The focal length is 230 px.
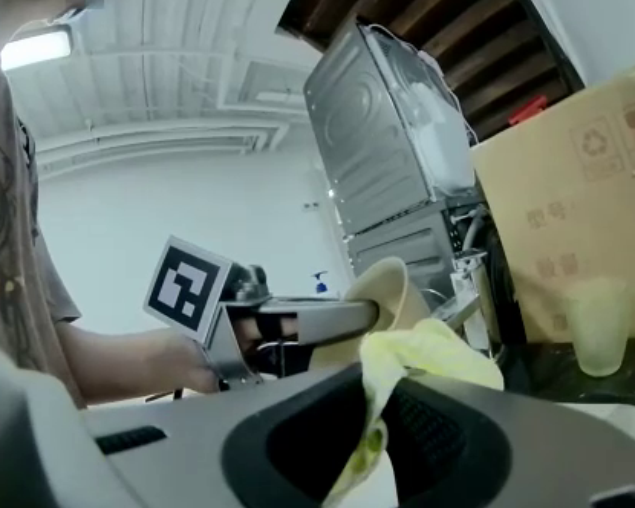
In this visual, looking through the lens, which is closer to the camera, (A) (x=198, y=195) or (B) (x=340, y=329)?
(B) (x=340, y=329)

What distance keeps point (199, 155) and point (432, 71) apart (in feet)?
7.337

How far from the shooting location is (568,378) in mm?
148

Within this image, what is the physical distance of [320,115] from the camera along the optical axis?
971 mm

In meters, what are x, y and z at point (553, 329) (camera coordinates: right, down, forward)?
(0.344, 0.120, 0.224)

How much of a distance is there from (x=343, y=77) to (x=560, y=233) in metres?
0.937

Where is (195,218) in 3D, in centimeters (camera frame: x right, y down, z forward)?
(-115.6, -32.7, 211.8)

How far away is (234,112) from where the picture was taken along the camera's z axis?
197.8 centimetres

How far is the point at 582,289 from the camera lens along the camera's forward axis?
17.4 centimetres

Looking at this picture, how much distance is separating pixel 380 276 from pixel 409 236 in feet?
1.919

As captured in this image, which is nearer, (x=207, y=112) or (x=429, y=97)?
(x=429, y=97)

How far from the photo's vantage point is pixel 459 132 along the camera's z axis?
688mm

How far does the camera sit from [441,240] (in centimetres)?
61.2

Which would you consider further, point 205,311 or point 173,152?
point 173,152

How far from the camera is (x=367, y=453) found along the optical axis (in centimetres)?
8.6

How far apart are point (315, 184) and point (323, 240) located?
707 millimetres

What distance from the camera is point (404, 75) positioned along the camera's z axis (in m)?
0.677

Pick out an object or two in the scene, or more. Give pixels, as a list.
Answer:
- pale green cup [599, 323]
